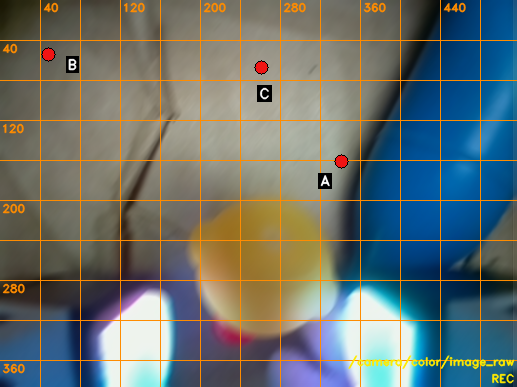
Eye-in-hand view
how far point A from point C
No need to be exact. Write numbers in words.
four centimetres

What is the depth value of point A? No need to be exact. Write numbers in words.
nine centimetres

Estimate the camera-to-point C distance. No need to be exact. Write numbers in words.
eight centimetres

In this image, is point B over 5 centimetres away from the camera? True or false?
true

